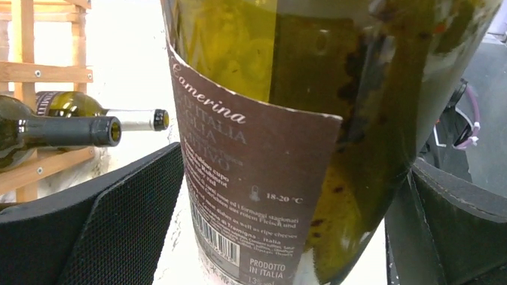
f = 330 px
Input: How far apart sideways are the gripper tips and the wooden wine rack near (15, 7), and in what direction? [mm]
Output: 282 mm left
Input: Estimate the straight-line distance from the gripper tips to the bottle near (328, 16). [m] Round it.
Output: 0.10 m
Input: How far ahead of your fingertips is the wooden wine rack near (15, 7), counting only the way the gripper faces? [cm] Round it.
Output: 22 cm
